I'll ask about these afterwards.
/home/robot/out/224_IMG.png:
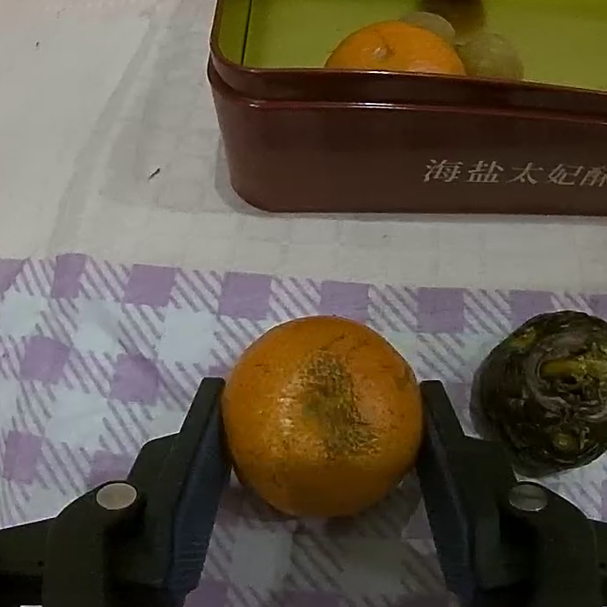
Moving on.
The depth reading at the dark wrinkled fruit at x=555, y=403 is 10.7 cm.
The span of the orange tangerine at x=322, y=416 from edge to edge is 3.8 cm.
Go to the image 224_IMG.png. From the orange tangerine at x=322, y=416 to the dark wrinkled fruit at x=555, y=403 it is 5.2 cm.
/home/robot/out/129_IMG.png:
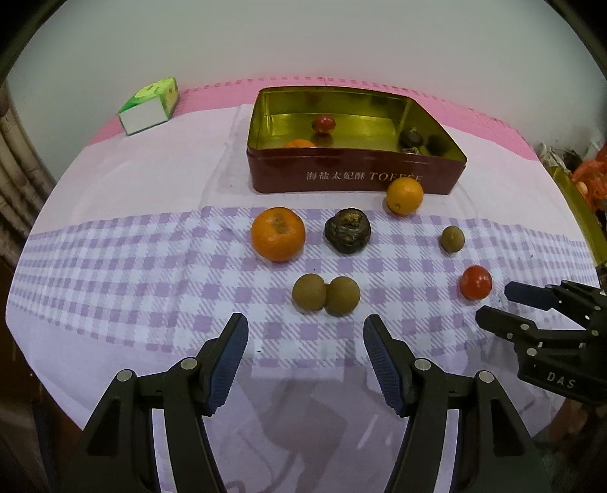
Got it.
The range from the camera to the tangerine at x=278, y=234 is 16.3 cm.
